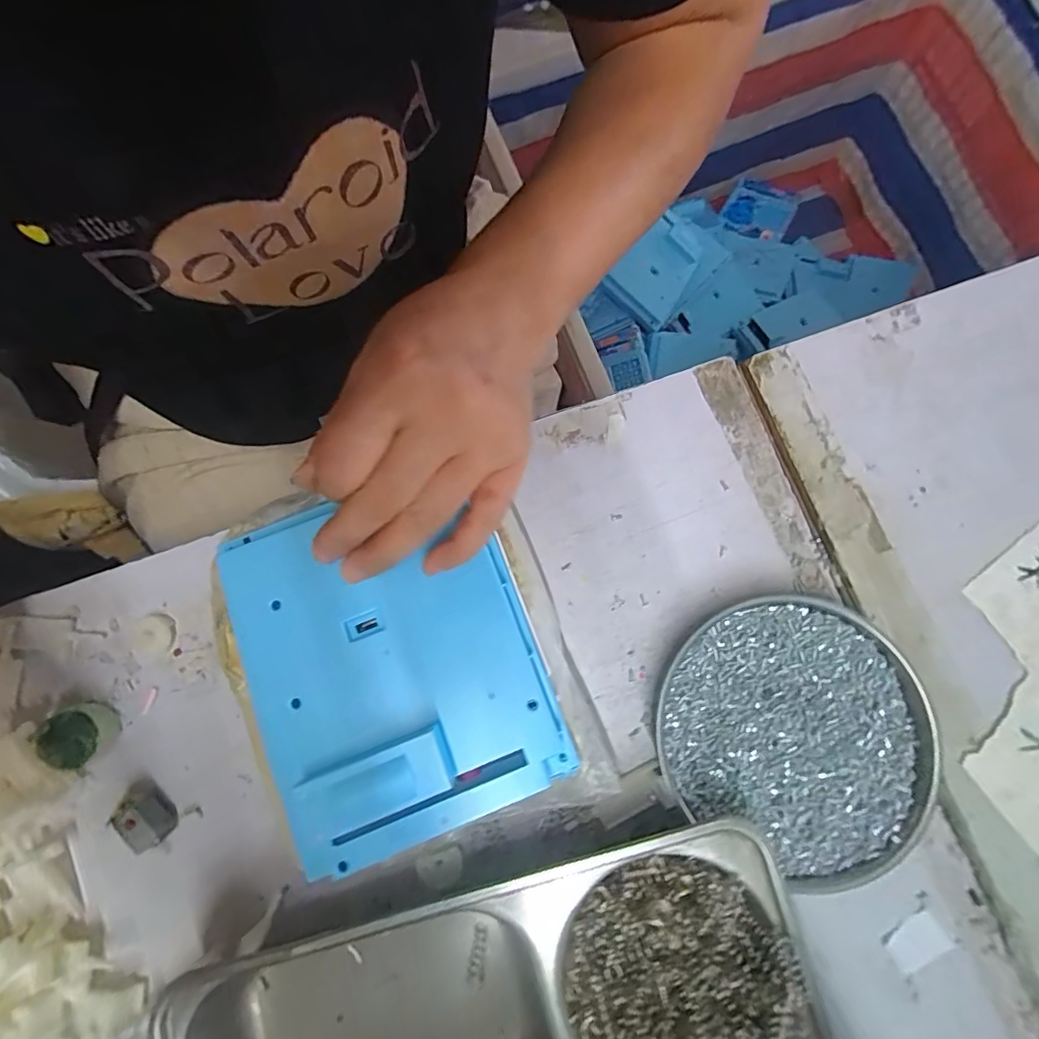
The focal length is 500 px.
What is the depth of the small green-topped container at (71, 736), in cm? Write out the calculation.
Endpoints: (45, 764), (108, 704)
Actual size ≈ 4.7 cm
Apparent size = √((108 - 45)² + (764 - 704)²) = 87 px
Distance = focal length · actual size / apparent size = 500 · 4.7 / 87 = 27.0 cm
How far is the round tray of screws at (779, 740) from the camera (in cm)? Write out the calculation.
Endpoints: (796, 596), (798, 886)
Actual size ≈ 15.3 cm
Apparent size = √((798 - 796)² + (886 - 596)²) = 290 px
Distance = focal length · actual size / apparent size = 500 · 15.3 / 290 = 26.4 cm
